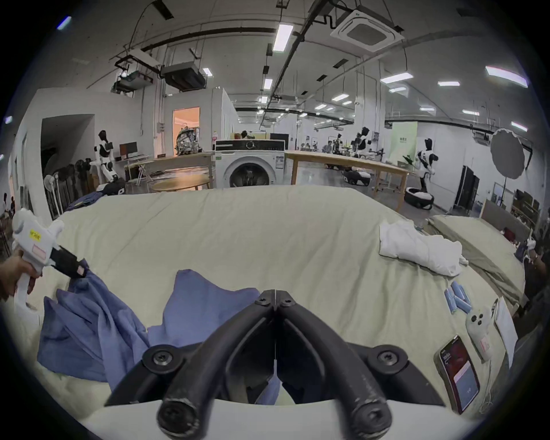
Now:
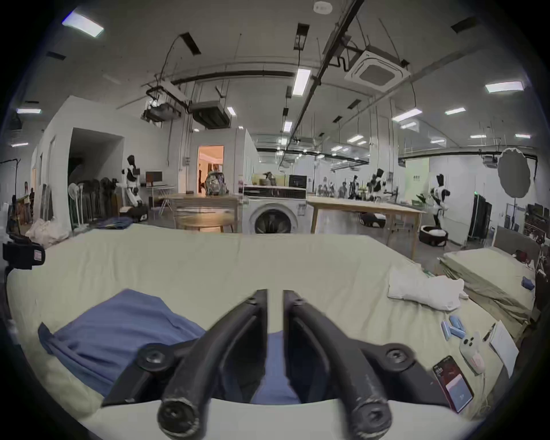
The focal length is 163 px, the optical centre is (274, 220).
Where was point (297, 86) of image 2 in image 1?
[278, 42]
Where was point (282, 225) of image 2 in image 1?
[260, 181]
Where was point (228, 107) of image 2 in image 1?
[203, 68]
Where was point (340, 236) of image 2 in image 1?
[323, 187]
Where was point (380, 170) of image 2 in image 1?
[365, 129]
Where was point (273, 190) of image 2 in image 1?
[248, 142]
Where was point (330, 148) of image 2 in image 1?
[314, 107]
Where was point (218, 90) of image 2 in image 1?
[192, 51]
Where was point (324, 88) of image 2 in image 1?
[308, 45]
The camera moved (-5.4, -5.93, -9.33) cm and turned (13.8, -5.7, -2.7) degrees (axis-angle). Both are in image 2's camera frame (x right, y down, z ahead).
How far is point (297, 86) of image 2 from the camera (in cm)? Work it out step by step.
In image 1: (278, 42)
Lens distortion: too large to triangulate
Estimated depth ≈ 315.8 cm
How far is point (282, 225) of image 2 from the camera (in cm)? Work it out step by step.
In image 1: (260, 181)
Lens distortion: small
Without the rotation = (260, 181) rotated by (-13.8, 5.7, 2.7) degrees = (277, 221)
Shift in x = 277 - 282 = -5 px, too small to triangulate
Estimated depth ≈ 157.3 cm
